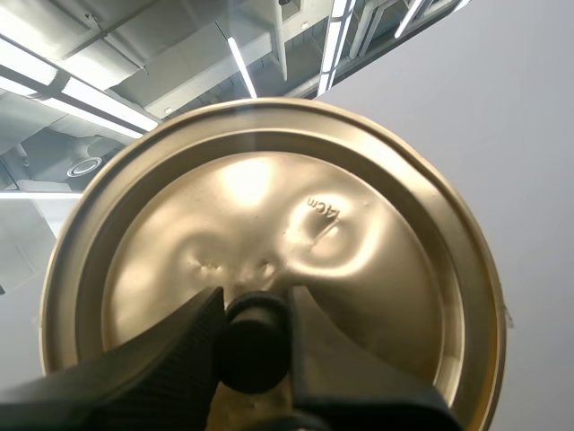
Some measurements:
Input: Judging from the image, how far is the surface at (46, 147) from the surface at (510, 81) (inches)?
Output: 145.3 inches
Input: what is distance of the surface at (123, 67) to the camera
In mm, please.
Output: 2727 millimeters
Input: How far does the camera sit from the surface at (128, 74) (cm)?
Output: 282.3 centimeters
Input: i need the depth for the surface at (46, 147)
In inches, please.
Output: 122.5 inches
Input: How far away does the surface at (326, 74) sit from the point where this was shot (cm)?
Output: 362.9 centimeters
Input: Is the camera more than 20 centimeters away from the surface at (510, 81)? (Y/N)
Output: Y
